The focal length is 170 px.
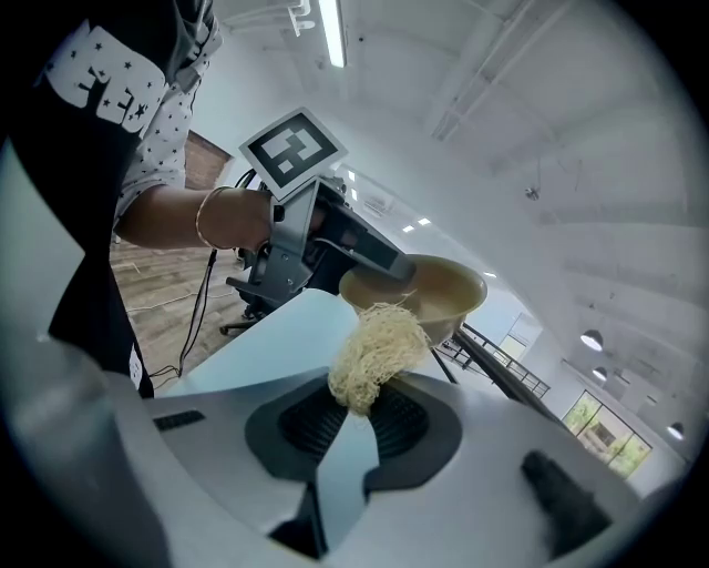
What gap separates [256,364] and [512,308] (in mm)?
6696

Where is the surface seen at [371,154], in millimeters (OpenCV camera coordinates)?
(235, -2195, 2409)

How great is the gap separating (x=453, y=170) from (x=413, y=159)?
736 millimetres

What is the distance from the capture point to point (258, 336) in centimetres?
44.4

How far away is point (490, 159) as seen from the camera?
2.051m

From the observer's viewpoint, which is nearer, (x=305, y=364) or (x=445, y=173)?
(x=305, y=364)

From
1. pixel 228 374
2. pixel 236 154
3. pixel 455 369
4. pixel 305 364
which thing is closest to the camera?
pixel 228 374

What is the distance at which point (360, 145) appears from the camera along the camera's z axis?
2364 mm

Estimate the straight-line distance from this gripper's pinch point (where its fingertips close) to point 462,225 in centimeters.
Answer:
340.3

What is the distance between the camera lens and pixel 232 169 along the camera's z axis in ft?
7.795

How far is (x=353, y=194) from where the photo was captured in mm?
6814

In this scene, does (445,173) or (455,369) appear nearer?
(445,173)

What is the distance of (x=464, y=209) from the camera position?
8.447ft

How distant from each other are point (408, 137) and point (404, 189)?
0.948 meters

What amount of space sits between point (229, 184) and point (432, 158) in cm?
381.5

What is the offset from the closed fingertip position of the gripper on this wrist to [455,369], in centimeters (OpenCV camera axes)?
(221.4, 185.5, 312.3)

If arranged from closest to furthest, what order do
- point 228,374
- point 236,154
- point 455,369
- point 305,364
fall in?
point 228,374
point 305,364
point 236,154
point 455,369

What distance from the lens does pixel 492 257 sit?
9.165 feet

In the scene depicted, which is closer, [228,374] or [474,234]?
[228,374]

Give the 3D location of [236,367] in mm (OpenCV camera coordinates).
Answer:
(-283, 193, 319)

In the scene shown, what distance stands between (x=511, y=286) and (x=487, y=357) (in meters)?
3.607

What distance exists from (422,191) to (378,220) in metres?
4.701

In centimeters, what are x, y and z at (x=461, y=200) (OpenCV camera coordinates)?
(184.7, -151.2, 252.8)

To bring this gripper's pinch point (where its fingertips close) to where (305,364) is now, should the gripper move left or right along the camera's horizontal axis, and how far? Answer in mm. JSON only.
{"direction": "left", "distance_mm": 146}

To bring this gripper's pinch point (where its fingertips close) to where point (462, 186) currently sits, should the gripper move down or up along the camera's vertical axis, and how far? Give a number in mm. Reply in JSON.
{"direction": "up", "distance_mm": 1792}

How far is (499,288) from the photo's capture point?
4860mm

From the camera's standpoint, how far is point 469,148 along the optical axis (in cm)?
209.9
